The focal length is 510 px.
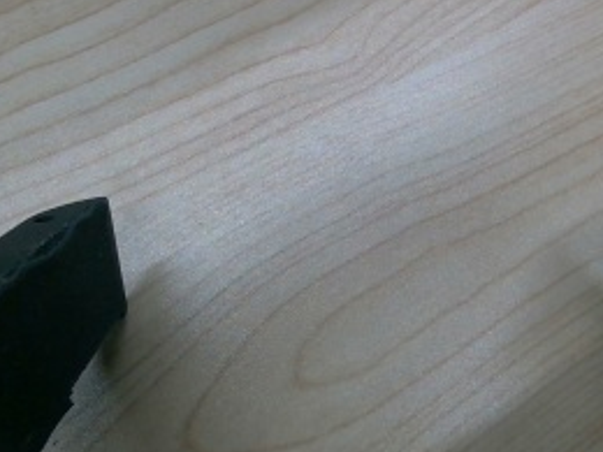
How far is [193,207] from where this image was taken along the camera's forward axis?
109 millimetres

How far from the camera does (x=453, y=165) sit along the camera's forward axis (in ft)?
0.361

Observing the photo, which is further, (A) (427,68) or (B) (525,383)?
(A) (427,68)

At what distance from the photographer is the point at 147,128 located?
0.117 metres

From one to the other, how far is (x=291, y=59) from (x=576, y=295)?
8.3 cm

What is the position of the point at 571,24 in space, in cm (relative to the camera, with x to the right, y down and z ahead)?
(6.9, -5.2, 12.4)

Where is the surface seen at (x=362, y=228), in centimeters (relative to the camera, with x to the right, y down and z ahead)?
(1.3, 0.0, 10.5)

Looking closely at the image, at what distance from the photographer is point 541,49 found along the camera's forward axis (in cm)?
12.1

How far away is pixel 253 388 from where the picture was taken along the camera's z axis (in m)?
0.094

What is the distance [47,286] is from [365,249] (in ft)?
0.192

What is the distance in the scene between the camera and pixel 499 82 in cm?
11.8

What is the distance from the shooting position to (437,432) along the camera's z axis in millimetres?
90

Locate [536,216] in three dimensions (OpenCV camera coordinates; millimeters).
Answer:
(50, -2, 105)

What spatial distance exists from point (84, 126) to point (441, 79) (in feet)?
0.274

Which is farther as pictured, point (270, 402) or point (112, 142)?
point (112, 142)

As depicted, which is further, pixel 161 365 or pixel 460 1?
pixel 460 1

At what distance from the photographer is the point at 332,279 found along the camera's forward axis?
0.101m

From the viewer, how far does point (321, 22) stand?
12.7 cm

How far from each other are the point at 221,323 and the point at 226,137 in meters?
0.042
